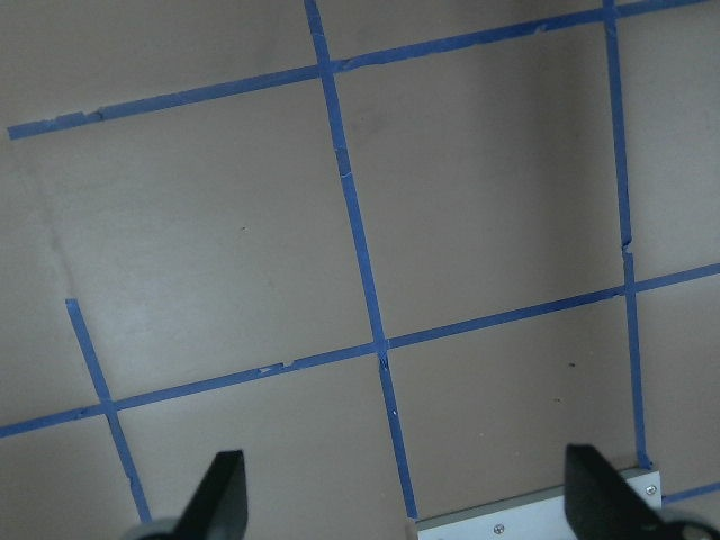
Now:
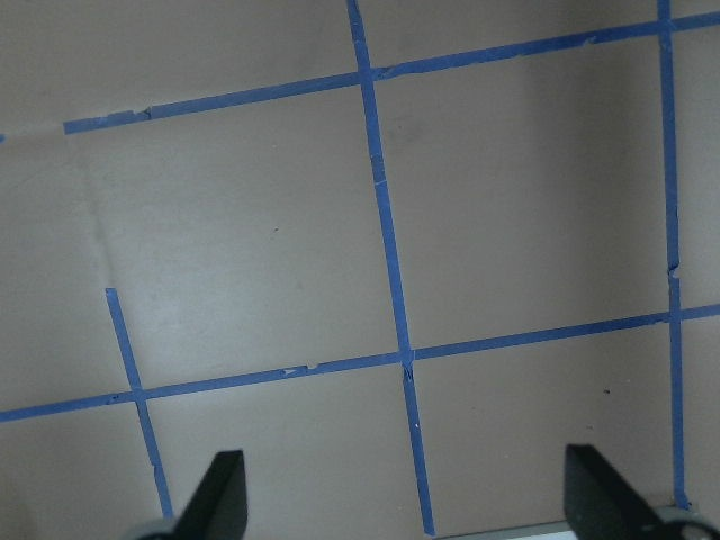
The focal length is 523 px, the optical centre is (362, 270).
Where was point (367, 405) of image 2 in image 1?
[344, 397]
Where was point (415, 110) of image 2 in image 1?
[377, 102]
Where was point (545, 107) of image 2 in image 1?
[501, 94]
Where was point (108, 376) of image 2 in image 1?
[74, 390]
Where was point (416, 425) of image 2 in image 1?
[394, 413]
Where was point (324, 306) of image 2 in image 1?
[296, 302]
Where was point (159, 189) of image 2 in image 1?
[117, 193]
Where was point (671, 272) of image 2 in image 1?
[624, 248]
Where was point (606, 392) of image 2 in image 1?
[571, 365]
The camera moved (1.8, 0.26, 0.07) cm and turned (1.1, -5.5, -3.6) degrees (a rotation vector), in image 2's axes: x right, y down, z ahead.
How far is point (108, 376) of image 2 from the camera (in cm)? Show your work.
Match in image 1: (74, 390)
Lens distortion: small
With the camera's turn undone = (74, 390) rotated by (-1.1, 5.5, 3.6) degrees = (128, 379)
Parallax in x = 128 − 108 = 20 px
Pixels from centre = 128 − 362 = -234 px
Depth = (focal length × move right − pixels from centre × move ahead) ÷ parallax = (523 × 1.8 − (-234) × 0.07) ÷ 20 = (941.4 − (-16.38)) ÷ 20 = 957.78 ÷ 20 = 47.9 cm
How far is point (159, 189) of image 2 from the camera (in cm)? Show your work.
Match in image 1: (117, 193)
Lens distortion: small
With the camera's turn undone = (117, 193) rotated by (-1.1, 5.5, 3.6) degrees = (181, 193)
Parallax in x = 181 − 159 = 22 px
Pixels from centre = 181 − 362 = -181 px
Depth = (focal length × move right − pixels from centre × move ahead) ÷ parallax = (523 × 1.8 − (-181) × 0.07) ÷ 22 = (941.4 − (-12.67)) ÷ 22 = 954.07 ÷ 22 = 43.4 cm
